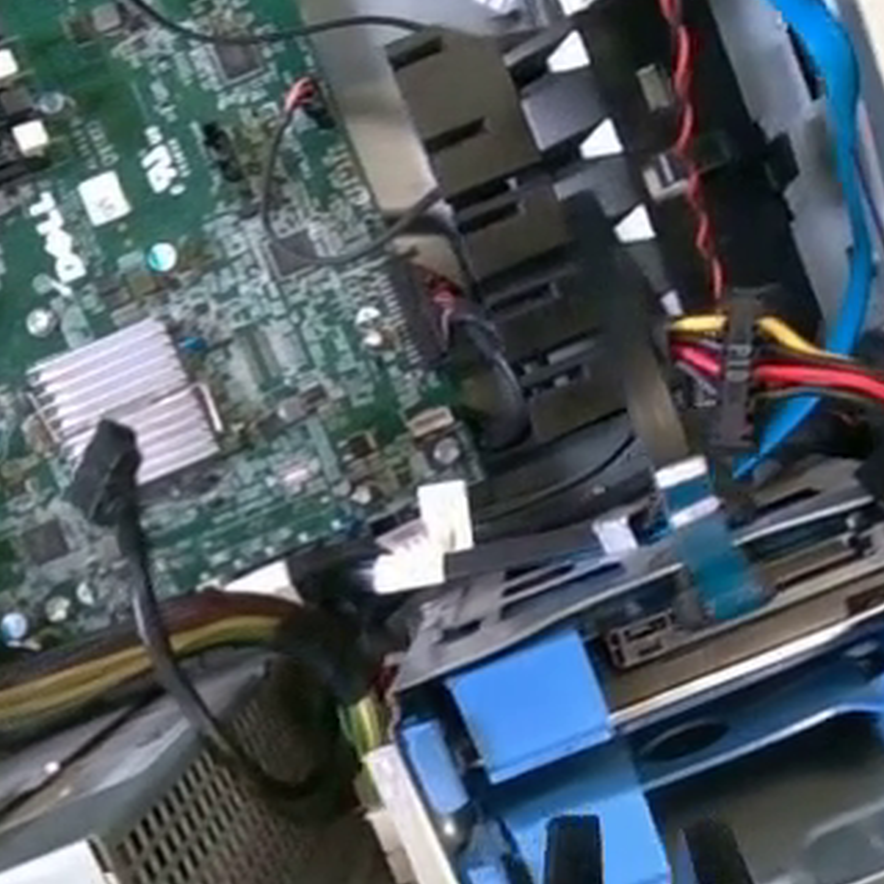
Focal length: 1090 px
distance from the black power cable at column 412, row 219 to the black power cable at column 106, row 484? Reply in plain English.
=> I get 111 millimetres.
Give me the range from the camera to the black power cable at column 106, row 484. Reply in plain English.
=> The black power cable at column 106, row 484 sits about 275 millimetres away.
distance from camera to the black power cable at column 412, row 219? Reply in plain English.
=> That's 306 millimetres.
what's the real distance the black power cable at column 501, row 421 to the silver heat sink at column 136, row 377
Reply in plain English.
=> Roughly 111 millimetres.
